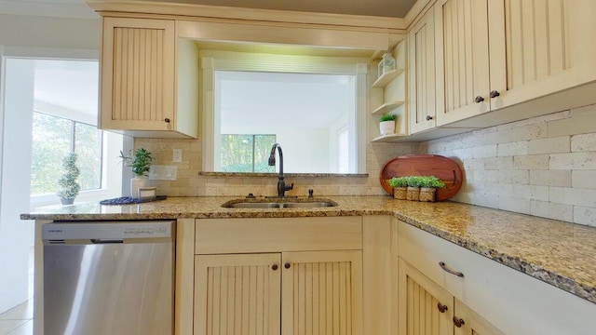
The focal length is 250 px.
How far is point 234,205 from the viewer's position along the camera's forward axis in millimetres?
1732

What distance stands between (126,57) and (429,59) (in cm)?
184

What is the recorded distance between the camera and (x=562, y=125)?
40.3 inches

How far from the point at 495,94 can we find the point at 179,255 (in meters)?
1.59

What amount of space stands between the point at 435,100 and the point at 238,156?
6.45 m

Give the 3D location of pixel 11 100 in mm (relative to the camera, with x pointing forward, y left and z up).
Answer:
(2076, 2425, 572)

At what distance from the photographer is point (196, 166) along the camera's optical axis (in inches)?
74.1

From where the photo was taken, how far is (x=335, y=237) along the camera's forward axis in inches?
50.8

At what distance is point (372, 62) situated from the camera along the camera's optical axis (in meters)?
1.99

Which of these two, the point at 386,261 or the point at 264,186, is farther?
the point at 264,186

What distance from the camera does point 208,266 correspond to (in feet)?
4.05

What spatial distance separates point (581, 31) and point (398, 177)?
124 cm

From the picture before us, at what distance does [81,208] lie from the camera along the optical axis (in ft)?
4.30

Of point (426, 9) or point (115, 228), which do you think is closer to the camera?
point (115, 228)

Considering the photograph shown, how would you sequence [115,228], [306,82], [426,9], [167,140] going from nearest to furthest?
[115,228] < [426,9] < [167,140] < [306,82]

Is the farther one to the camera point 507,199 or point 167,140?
point 167,140

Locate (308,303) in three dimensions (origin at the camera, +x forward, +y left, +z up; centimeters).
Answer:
(126, -6, -70)

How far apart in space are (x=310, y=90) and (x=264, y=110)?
1572 millimetres

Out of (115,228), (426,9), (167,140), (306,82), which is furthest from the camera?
(306,82)

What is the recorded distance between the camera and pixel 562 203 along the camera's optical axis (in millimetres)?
1026

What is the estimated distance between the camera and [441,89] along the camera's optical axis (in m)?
1.33

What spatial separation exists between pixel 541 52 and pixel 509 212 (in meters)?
0.77

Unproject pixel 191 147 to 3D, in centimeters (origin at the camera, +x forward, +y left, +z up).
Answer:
(188, 82, 15)
